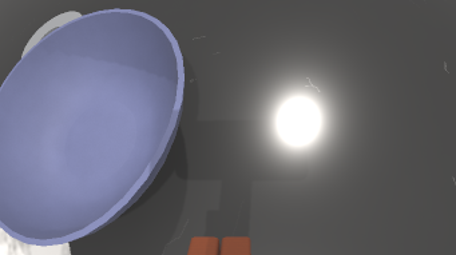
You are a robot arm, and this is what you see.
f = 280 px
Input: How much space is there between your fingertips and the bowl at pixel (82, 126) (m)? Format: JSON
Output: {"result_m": 0.137}
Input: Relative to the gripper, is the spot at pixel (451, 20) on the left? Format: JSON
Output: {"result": false}
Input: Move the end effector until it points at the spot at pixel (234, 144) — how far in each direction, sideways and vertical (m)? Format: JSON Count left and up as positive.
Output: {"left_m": -0.003, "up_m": 0.015}
